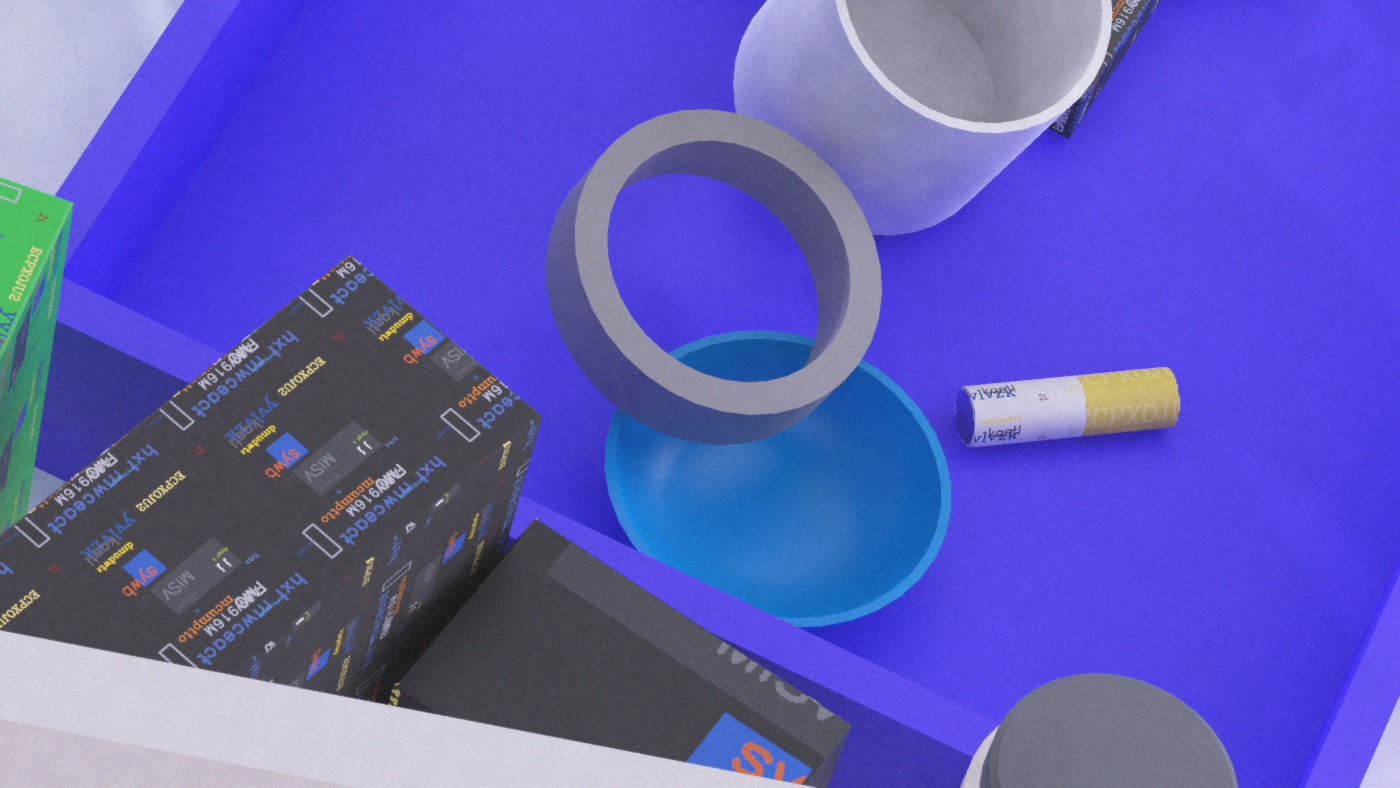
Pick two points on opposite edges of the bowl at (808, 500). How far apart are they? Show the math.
Real span ≈ 9.9 cm
Endpoints: (627, 536), (948, 473)
Apparent span = sqrt((948 - 627)^2 + (536 - 473)^2) = 327 px
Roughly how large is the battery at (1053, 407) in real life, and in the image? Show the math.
Real span ≈ 6.7 cm
Endpoints: (956, 417), (1178, 395)
Apparent span = sqrt((1178 - 956)^2 + (417 - 395)^2) = 223 px
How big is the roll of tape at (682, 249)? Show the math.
Real span ≈ 9.5 cm
Endpoints: (592, 166), (834, 389)
Apparent span = sqrt((834 - 592)^2 + (389 - 166)^2) = 329 px
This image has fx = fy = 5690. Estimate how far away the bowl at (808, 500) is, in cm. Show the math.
Depth = focal length * real span / apparent span = 5690 * 9.9 / 327 = 172.3 cm
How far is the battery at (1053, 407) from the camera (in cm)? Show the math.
Depth = focal length * real span / apparent span = 5690 * 6.7 / 223 = 171.0 cm
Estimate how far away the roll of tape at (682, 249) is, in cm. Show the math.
Depth = focal length * real span / apparent span = 5690 * 9.5 / 329 = 164.3 cm
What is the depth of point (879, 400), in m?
1.675
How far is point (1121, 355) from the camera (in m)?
1.728
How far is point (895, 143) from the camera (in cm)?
166.3
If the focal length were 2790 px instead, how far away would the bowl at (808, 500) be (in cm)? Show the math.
Depth = focal length * real span / apparent span = 2790 * 9.9 / 327 = 84.5 cm
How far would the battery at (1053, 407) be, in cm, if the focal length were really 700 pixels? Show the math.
Depth = focal length * real span / apparent span = 700 * 6.7 / 223 = 21.0 cm
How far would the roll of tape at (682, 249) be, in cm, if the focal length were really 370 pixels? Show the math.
Depth = focal length * real span / apparent span = 370 * 9.5 / 329 = 10.7 cm
